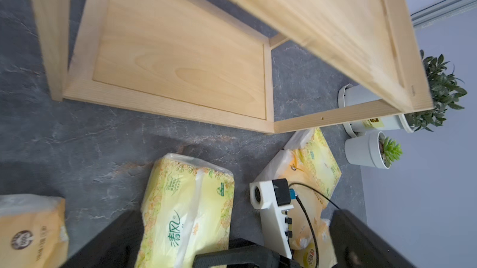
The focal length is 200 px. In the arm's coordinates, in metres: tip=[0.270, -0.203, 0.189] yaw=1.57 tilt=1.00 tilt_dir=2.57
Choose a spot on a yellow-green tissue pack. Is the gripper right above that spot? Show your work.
Yellow-green tissue pack: at (189, 193)
Going straight down, the gripper lands at: (131, 195)
Offset right in the picture ≈ 0.046 m
Offset up in the picture ≈ 0.002 m
Picture right, in the arm's axes = (cos(yaw), sin(yaw)) = (cos(1.57), sin(1.57)) = (0.001, 1.000)
Picture up, in the arm's axes = (-sin(yaw), cos(yaw)) = (-1.000, 0.001)
Move = offset right × picture right + offset up × picture up = 0.046 × (0.001, 1.000) + 0.002 × (-1.000, 0.001) = (-0.002, 0.046) m
New position = tip + move = (0.270, -0.203) + (-0.002, 0.046) = (0.268, -0.157) m
Length of the move = √((-0.002)² + 0.046²) = 0.046 m
Lined up (within 0.02 m)? 0.046 ≥ 0.02, so no
